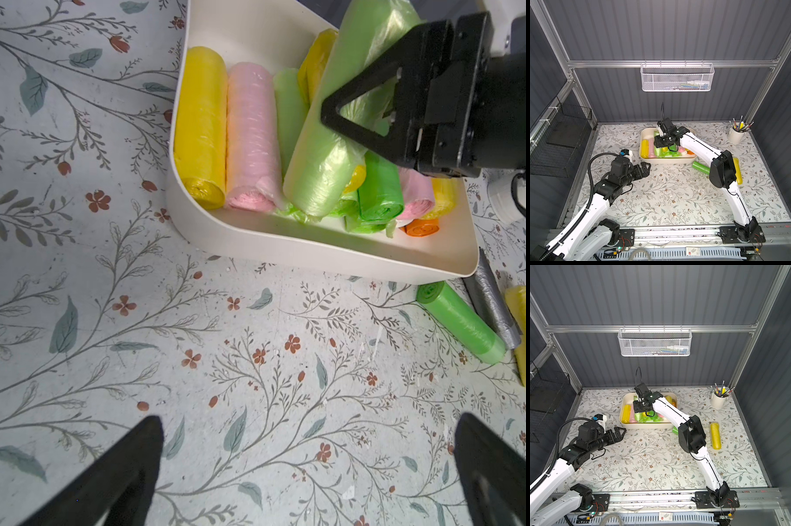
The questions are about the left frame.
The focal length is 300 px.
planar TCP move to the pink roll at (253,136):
left 4.6 cm, up 6.3 cm
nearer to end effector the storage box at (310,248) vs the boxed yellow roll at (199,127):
the storage box
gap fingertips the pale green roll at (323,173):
17.6 cm
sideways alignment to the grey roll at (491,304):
right 27.5 cm
